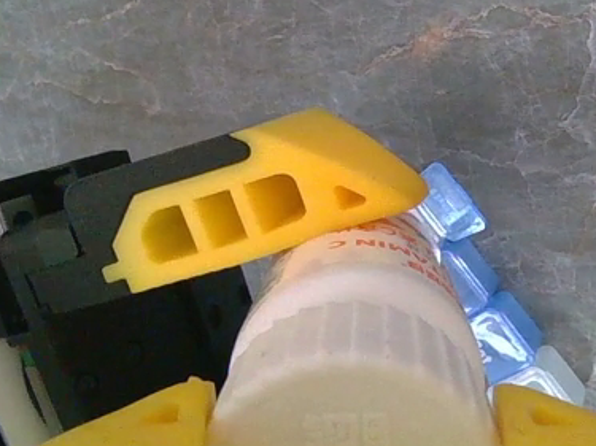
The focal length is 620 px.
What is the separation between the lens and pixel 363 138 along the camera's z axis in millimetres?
138

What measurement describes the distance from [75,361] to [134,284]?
0.096ft

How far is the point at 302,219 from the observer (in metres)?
0.125

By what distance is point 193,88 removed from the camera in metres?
0.314

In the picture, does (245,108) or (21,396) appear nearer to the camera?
(21,396)

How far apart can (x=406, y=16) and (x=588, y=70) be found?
74 millimetres

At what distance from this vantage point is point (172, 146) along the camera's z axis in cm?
33.5

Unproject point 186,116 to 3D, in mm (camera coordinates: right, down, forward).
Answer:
(-56, -55, 322)

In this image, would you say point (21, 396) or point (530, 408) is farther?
point (21, 396)

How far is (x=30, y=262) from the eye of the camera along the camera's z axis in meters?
0.138

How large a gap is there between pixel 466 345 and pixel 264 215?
53 millimetres

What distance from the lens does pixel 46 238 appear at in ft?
0.442

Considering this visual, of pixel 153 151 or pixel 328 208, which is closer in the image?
pixel 328 208

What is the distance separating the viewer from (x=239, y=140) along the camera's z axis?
0.404ft

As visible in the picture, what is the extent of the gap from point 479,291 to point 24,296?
0.532 ft

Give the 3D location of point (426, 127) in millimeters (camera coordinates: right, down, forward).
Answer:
(53, -40, 252)

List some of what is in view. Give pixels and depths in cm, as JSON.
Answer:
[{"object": "translucent light-blue pill box", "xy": [477, 288], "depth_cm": 23.8}]

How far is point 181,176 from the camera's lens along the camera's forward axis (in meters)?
0.126
